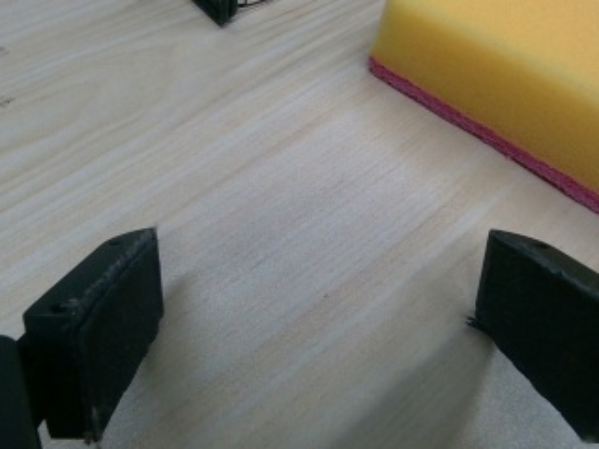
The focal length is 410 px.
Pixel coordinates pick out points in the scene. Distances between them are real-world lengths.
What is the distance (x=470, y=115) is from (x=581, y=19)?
0.124ft

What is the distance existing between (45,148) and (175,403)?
3.57 inches

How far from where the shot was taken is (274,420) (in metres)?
0.093

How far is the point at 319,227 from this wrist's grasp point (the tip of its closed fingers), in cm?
0.7

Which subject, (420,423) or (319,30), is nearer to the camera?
(420,423)

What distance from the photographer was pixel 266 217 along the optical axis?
11.8cm

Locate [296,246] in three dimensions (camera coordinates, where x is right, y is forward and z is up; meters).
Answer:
(-0.001, 0.114, -0.006)

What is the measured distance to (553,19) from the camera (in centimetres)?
11.8

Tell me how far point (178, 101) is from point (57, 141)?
0.135ft

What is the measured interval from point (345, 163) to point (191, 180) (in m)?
0.048

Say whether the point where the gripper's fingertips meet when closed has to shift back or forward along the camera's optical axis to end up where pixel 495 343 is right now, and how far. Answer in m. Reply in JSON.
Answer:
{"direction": "back", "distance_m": 0.020}

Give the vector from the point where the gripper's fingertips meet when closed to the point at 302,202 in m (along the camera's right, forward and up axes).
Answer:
(-0.005, 0.007, 0.014)

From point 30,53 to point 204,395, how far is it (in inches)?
5.54

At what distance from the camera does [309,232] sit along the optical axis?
0.380 ft

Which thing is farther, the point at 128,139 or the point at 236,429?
the point at 128,139

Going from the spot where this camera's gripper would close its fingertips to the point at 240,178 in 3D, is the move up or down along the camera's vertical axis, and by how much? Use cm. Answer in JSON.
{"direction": "up", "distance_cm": 2.2}

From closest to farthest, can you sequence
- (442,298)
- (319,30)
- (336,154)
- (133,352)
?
(133,352) → (442,298) → (336,154) → (319,30)

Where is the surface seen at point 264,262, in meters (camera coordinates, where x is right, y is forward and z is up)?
(-0.010, 0.111, -0.011)

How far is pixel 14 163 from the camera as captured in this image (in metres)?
0.124

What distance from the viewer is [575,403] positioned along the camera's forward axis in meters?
0.068

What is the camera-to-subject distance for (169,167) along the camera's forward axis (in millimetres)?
125

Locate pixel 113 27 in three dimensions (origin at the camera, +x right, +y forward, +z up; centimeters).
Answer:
(-7.3, 15.5, 7.7)

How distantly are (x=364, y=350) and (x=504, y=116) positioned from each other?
8.0cm

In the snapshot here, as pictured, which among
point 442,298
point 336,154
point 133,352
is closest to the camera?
point 133,352

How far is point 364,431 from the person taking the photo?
93 mm

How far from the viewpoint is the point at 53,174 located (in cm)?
12.2

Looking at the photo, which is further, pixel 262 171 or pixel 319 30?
pixel 319 30
